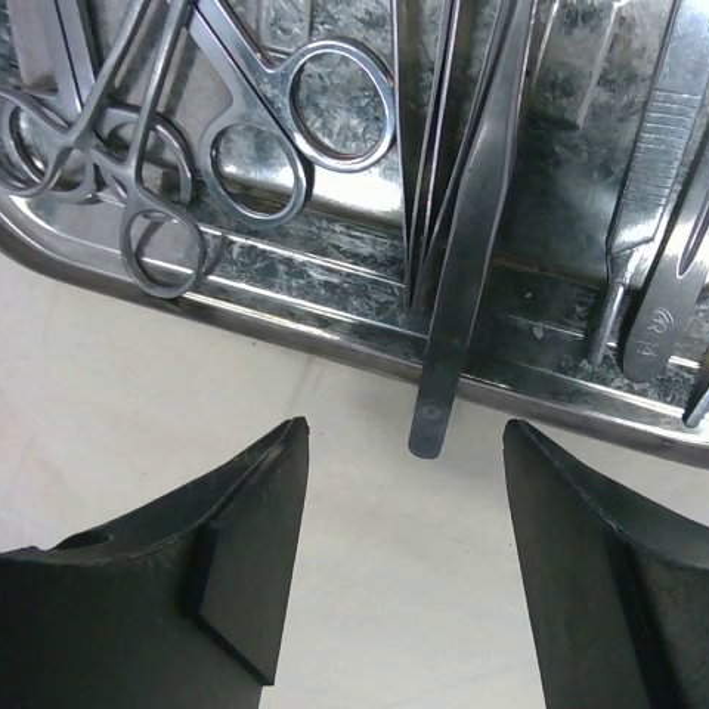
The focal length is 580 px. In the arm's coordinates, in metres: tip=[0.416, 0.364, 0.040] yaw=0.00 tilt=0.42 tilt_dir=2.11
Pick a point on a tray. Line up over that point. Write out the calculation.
Tray: pixel (312, 284)
Where the gripper would land: (414, 410)
Offset right in the image ≈ -0.029 m
Offset up in the image ≈ 0.032 m
Image right, in the arm's axes = (cos(yaw), sin(yaw)) = (cos(0.00), sin(0.00)) = (1.000, 0.000)
Image up, in the arm's axes = (-sin(yaw), cos(yaw)) = (0.000, 1.000)
Move = offset right * image right + offset up * image up = -0.029 * (1.000, 0.000) + 0.032 * (0.000, 1.000) = (-0.029, 0.032) m
Target = tip + move = (0.416, 0.364) + (-0.029, 0.032) = (0.387, 0.396) m
Length of the move = sqrt((-0.029)^2 + 0.032^2) = 0.043 m
Already lined up (within 0.02 m)? 0.043 >= 0.02, so no
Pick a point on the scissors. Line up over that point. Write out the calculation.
Scissors: pixel (223, 37)
Where the gripper would land: (414, 410)
Offset right in the image ≈ -0.042 m
Offset up in the image ≈ 0.089 m
Image right, in the arm's axes = (cos(yaw), sin(yaw)) = (cos(0.00), sin(0.00)) = (1.000, 0.000)
Image up, in the arm's axes = (-sin(yaw), cos(yaw)) = (0.000, 1.000)
Move = offset right * image right + offset up * image up = -0.042 * (1.000, 0.000) + 0.089 * (0.000, 1.000) = (-0.042, 0.089) m
Target = tip + move = (0.416, 0.364) + (-0.042, 0.089) = (0.374, 0.453) m
Length of the move = sqrt((-0.042)^2 + 0.089^2) = 0.098 m
Already lined up (within 0.02 m)? 0.098 >= 0.02, so no
